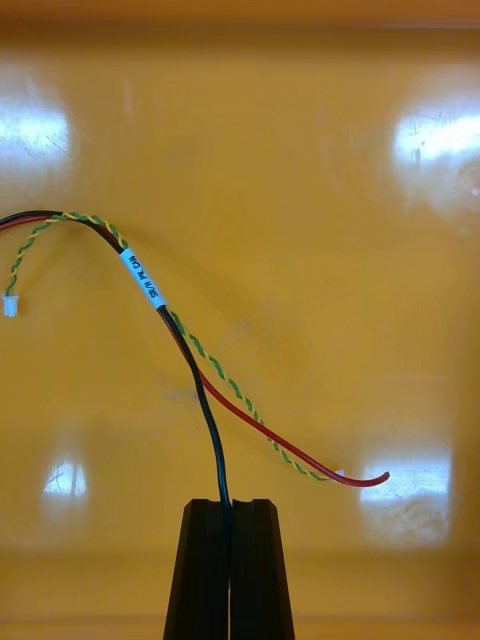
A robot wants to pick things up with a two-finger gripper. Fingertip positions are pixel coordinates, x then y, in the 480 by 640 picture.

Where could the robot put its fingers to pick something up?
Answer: [[129, 335], [218, 305]]

